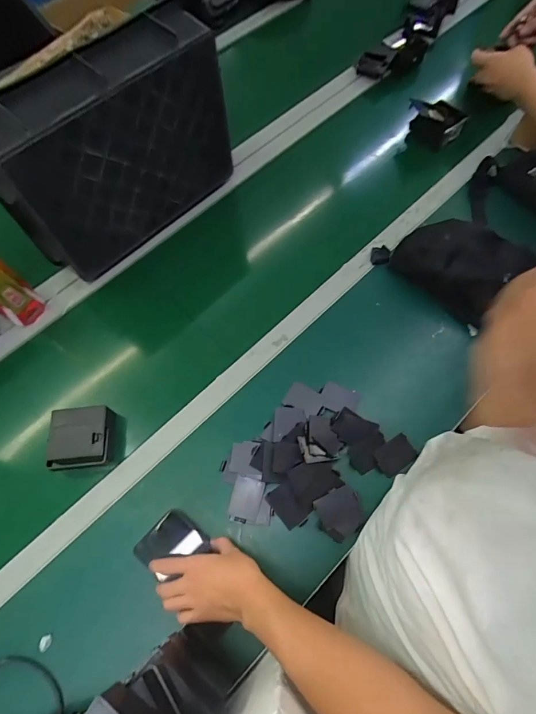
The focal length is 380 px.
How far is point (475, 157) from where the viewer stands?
2.785ft

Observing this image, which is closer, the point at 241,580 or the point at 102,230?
the point at 241,580

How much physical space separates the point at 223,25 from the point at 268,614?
1.504m

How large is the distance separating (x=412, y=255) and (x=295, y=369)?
11.62 inches

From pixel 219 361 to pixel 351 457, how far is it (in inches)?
27.57

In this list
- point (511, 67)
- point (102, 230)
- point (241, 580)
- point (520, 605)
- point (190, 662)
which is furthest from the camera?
point (511, 67)

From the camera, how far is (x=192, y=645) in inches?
15.72

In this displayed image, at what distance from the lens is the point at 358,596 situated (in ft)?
1.513

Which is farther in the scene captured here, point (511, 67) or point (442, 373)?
point (511, 67)

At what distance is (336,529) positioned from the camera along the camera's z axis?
0.520 m

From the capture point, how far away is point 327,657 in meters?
0.317

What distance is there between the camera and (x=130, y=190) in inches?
26.95

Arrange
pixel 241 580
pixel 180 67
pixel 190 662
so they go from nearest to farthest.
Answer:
pixel 190 662 → pixel 241 580 → pixel 180 67

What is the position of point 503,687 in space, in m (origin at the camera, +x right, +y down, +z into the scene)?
(0.146, 0.206, 0.208)

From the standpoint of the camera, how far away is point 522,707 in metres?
0.190

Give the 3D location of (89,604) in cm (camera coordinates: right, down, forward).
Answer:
(-25.1, 35.0, 50.4)

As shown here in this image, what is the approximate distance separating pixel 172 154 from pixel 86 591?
71.1 cm

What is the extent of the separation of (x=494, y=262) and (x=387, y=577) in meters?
0.545

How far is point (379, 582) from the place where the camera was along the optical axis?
41.2 cm

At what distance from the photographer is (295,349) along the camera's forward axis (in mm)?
681

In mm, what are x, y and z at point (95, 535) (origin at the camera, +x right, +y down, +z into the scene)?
(-251, 265, 535)

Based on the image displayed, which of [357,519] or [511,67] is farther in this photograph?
[511,67]

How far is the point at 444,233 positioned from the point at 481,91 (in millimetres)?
482
